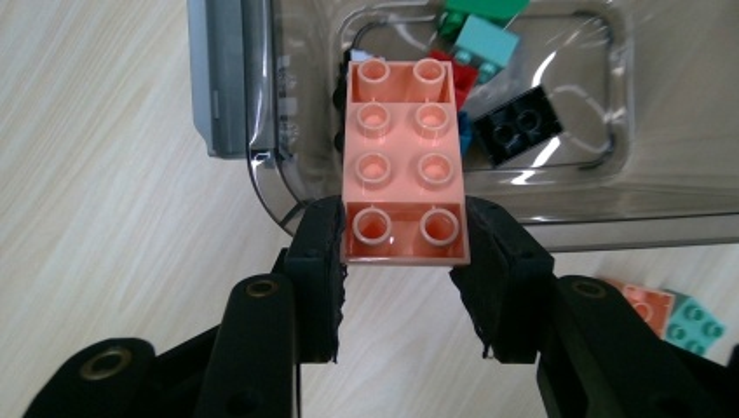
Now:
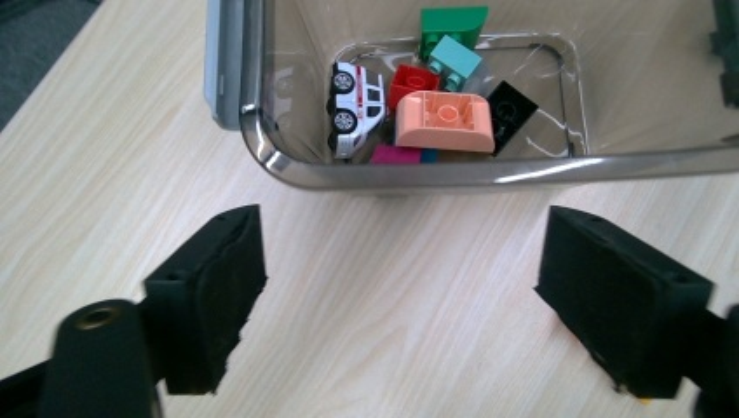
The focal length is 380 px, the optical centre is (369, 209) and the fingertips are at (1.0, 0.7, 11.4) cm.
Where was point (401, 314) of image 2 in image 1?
[419, 324]
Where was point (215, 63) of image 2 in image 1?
[205, 75]
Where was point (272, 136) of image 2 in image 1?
[286, 173]
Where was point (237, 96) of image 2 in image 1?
[242, 124]
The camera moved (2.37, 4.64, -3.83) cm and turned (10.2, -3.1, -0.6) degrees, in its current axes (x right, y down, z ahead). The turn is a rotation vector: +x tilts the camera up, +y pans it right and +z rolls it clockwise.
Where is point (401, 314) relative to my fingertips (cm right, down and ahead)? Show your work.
Match in image 1: (419, 324)
Lens distortion: small
With the camera's turn undone = (419, 324) rotated by (-10.2, 3.1, 0.6) degrees = (443, 405)
Shift in y = 405 - 314 = 91 px
Pixels from centre = 405 - 209 = 196 px
Depth = (focal length × move down - pixels from centre × move ahead) / shift = (380 × 4.64 - 196 × (-3.83)) / 91 = (1763.2 - (-750.68)) / 91 = 2513.88 / 91 = 27.6 cm
Right of the camera = (x - centre x) × depth / focal length = (401 - 369) × 27.6 / 380 = 2.3 cm
Down from the camera = (y - centre y) × depth / focal length = (314 - 209) × 27.6 / 380 = 7.6 cm
From the fingertips = (right, down, depth) - fingertips = (2.3, 7.6, 27.6) - (1.0, 0.7, 11.4) = (1.3, 6.9, 16.2) cm
Would the fingertips close on that exact spot? no
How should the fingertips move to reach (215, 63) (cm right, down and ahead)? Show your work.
Match in image 1: (205, 75)
Lens distortion: small
With the camera's turn undone = (205, 75) rotated by (-10.2, 3.1, 0.6) degrees = (236, 148)
Shift in y = 148 - 63 = 85 px
Pixels from centre = 148 - 209 = -61 px
Depth = (focal length × move down - pixels from centre × move ahead) / shift = (380 × 4.64 - (-61) × (-3.83)) / 85 = (1763.2 - 233.63) / 85 = 1529.57 / 85 = 18.0 cm
Right of the camera = (x - centre x) × depth / focal length = (215 - 369) × 18.0 / 380 = -7.3 cm
Down from the camera = (y - centre y) × depth / focal length = (63 - 209) × 18.0 / 380 = -6.9 cm
From the fingertips = (right, down, depth) - fingertips = (-7.3, -6.9, 18.0) - (1.0, 0.7, 11.4) = (-8.3, -7.6, 6.6) cm
Would the fingertips close on that exact spot? no
